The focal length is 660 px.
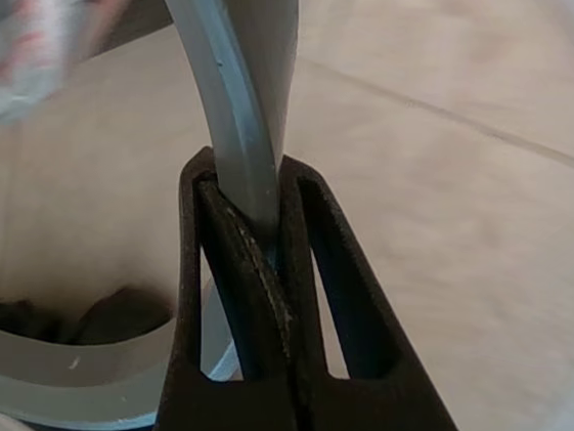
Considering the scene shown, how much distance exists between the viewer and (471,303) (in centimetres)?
61.8

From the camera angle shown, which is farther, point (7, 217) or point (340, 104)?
point (7, 217)

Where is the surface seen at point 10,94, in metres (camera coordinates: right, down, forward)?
(-0.163, -0.071, 0.373)

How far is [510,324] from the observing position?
0.614m

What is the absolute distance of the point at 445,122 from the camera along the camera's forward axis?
0.563 metres

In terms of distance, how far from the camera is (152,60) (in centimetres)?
62.0

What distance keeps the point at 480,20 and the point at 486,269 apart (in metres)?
0.213

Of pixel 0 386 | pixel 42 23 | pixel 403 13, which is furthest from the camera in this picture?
pixel 403 13

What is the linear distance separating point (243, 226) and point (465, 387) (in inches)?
23.20

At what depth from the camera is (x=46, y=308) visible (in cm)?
77.9

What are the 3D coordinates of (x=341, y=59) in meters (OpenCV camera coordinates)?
(0.045, -0.133, 0.567)

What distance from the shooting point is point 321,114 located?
0.591 m

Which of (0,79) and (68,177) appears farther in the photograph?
(68,177)

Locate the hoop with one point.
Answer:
(228, 35)

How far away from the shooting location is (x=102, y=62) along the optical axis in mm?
640

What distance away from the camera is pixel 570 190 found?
21.86 inches

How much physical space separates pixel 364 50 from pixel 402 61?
32 mm

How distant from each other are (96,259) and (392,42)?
0.400 metres
